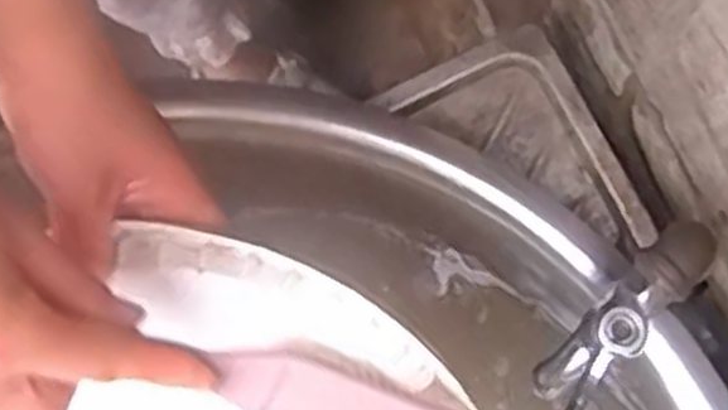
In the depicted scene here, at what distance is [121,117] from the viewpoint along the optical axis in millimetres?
417

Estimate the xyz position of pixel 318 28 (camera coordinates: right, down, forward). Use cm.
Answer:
(-5.5, -21.8, 121.5)

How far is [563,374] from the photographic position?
0.500 m

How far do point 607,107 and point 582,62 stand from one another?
0.041 meters

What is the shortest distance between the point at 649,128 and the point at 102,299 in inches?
15.22

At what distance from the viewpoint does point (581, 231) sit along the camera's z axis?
58.5cm

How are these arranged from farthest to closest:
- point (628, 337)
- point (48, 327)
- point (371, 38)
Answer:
point (371, 38), point (628, 337), point (48, 327)

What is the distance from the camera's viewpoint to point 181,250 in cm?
43.9

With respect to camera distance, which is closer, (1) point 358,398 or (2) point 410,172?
(1) point 358,398

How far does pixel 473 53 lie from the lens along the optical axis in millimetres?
644

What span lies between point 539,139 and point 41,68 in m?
0.334

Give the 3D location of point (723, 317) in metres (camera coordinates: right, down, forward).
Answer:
(0.235, 0.074, 0.631)

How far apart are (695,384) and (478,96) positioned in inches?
8.85

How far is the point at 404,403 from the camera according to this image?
411 mm

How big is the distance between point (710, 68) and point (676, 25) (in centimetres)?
3.6

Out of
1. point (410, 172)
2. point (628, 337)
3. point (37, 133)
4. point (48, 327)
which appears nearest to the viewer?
point (48, 327)

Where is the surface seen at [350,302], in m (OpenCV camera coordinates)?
(-0.005, 0.042, 0.434)

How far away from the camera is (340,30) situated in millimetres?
1202

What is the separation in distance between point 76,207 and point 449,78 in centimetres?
30.2

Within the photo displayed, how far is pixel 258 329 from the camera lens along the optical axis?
0.440 m

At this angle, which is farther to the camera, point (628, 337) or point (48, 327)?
point (628, 337)

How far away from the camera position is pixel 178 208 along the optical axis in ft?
1.405
